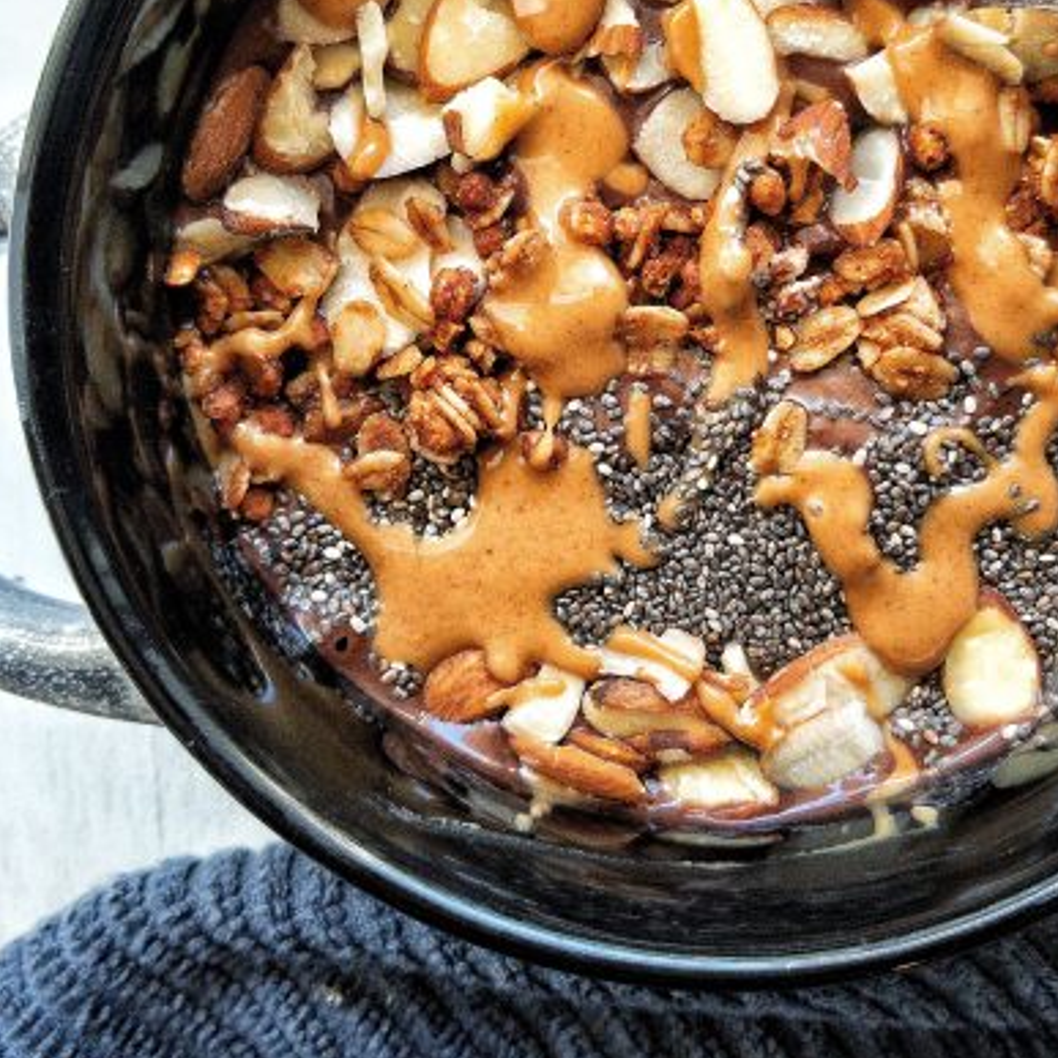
The spot at (323, 143) from the spot at (1012, 302), distance in mm?
88 mm
What's the distance between the peanut butter drizzle at (474, 556) and the whole almond at (222, 132) in mm?
61 mm
Report the depth value at the spot at (323, 143). Answer in mm.
374 mm
Give me the depth of the whole almond at (222, 132). Answer in mm.
371 mm
Tell me the distance between the camera and the peanut butter drizzle at (474, 556). Answer in mm.
375 mm
What's the distance to the spot at (936, 583) from the camera position in mm?
375 mm
how far the spot at (61, 367) from the spot at (936, 583)
Answer in mm.
112 mm
